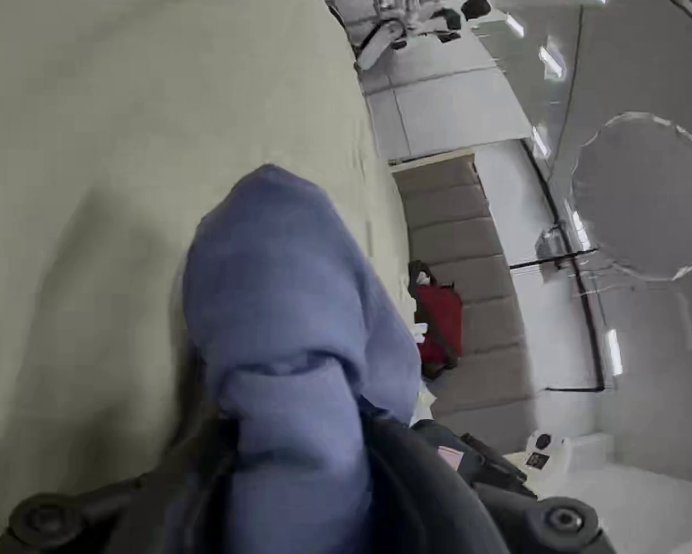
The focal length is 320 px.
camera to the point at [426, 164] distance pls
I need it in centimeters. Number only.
129.3

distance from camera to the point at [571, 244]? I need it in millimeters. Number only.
6023

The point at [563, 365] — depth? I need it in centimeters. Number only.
591.3

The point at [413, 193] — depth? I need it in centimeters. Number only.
124.1

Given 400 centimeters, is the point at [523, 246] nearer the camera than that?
No

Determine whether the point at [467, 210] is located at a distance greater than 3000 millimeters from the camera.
No

